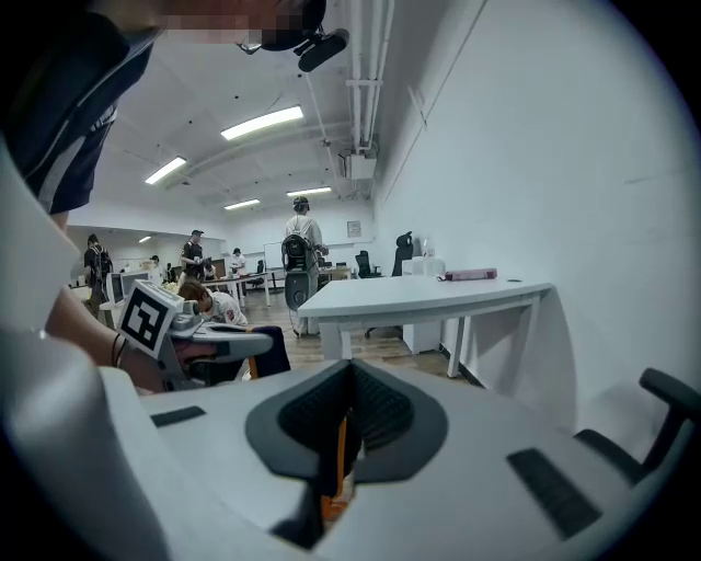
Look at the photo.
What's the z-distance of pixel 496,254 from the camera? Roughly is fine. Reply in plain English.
I'd say 2 feet.
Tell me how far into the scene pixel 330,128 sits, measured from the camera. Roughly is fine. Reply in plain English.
It's about 8 feet away.
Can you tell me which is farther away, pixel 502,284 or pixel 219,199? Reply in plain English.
It would be pixel 219,199.
